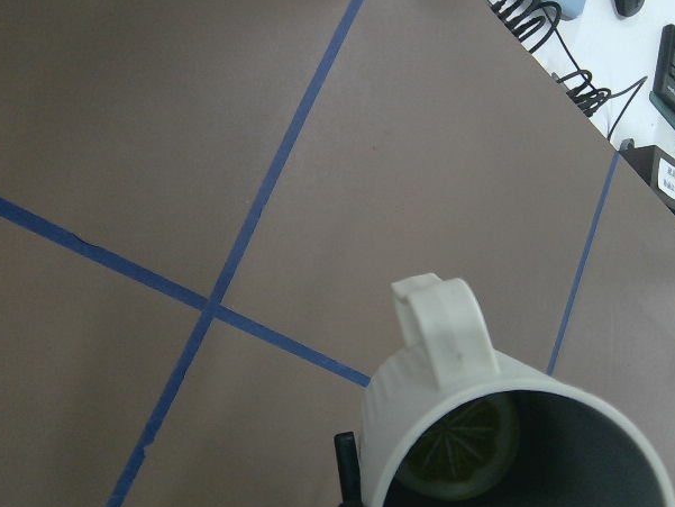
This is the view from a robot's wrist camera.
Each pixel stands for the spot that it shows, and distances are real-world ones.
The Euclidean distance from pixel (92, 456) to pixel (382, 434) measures 25 centimeters.
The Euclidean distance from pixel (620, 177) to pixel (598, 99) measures 11 centimeters.
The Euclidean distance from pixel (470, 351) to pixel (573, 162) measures 53 centimeters.
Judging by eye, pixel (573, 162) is 62 centimeters from the camera.
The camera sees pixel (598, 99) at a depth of 70 centimeters.
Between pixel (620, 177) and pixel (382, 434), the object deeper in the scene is pixel (620, 177).
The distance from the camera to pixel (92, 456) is 34 centimeters.
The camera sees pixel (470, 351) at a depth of 17 centimeters.
